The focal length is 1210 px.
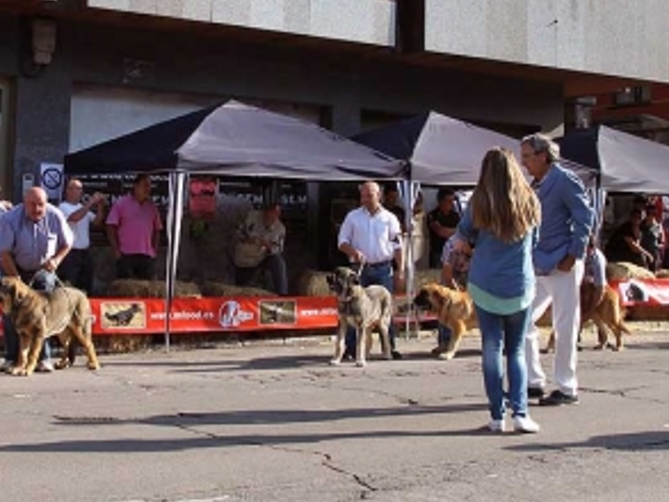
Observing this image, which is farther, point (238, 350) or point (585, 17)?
point (585, 17)

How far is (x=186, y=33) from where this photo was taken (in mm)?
17781

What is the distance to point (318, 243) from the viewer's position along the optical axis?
1949cm

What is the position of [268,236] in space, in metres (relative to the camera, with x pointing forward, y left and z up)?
(16.44, 0.90, 0.20)

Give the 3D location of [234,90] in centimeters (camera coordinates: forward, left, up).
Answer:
(1831, 151, 242)

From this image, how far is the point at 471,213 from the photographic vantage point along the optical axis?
786 cm

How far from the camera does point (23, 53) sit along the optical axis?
16.6 meters

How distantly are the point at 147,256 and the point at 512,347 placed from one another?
26.2ft

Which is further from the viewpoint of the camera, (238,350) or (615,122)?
(615,122)

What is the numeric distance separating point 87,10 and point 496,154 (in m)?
9.66

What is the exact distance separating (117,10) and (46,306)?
19.7 ft

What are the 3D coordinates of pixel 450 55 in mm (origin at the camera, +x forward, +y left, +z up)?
(18909, -1812, 3035)

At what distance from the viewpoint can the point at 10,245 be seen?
454 inches

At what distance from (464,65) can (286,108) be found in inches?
123

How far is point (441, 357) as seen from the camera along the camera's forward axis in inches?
507

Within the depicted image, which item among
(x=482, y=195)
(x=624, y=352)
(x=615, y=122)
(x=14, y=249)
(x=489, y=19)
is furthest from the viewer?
(x=615, y=122)

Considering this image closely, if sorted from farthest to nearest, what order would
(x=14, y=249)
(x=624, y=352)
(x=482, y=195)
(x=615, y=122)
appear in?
(x=615, y=122), (x=624, y=352), (x=14, y=249), (x=482, y=195)

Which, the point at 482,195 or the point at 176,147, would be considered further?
the point at 176,147

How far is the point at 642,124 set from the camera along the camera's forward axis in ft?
85.4

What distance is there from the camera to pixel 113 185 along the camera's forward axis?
1734 centimetres

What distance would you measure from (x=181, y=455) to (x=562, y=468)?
224 centimetres

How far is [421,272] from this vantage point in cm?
1655

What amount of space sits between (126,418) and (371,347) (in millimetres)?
5429
